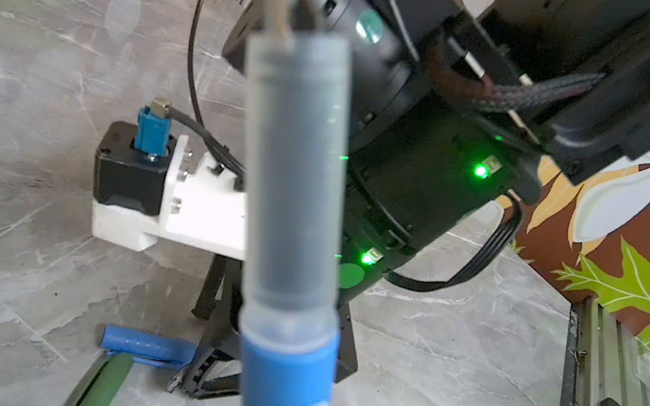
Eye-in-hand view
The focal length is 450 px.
Measured from the camera, the point at column 123, row 20 is 51.8 cm away.
Of the point at column 567, row 397 and the point at column 399, row 349, the one nearer the lens is the point at column 399, row 349.
Seen from the camera, the point at column 367, row 311 lies at a depth of 40.5 cm.
The camera is separated from the point at column 545, row 358 by 51.8 cm.
The estimated depth of the point at column 152, row 90 from the camera is 45.3 cm.
